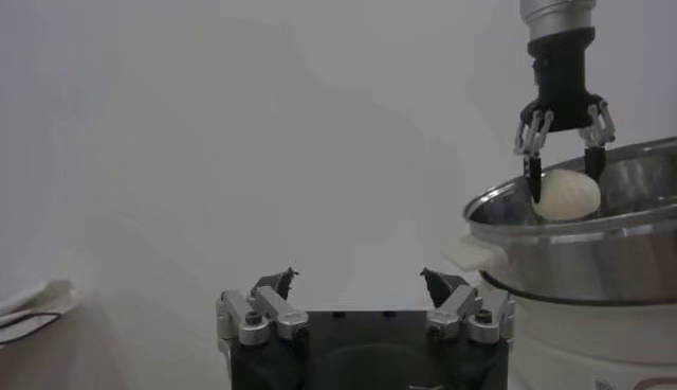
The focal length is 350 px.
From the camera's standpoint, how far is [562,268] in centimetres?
29.3

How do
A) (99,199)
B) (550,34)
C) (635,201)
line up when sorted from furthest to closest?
(99,199)
(635,201)
(550,34)

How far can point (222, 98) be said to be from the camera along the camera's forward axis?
0.603m

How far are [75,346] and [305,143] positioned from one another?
551 mm

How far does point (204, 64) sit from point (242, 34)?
0.083m

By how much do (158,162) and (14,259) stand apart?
0.295 m

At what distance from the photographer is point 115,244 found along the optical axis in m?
0.609

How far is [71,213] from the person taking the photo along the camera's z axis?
595mm

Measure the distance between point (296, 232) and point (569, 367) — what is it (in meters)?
0.449

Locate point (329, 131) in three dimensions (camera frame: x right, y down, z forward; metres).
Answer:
(-0.020, -0.116, 0.632)

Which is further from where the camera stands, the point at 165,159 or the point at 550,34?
the point at 165,159

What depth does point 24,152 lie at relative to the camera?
0.576 meters

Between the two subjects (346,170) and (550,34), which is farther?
(346,170)

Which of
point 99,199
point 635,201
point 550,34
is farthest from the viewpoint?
point 99,199

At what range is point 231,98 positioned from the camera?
23.81 inches

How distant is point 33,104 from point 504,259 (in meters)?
0.737

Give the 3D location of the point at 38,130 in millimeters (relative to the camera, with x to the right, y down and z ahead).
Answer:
(-504, -109, 575)

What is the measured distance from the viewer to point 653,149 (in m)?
0.425

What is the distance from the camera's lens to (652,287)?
0.864 ft

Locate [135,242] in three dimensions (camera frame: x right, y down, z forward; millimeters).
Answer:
(-362, 81, 612)

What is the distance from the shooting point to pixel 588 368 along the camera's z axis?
29.7 cm

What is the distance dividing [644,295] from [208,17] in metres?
0.677
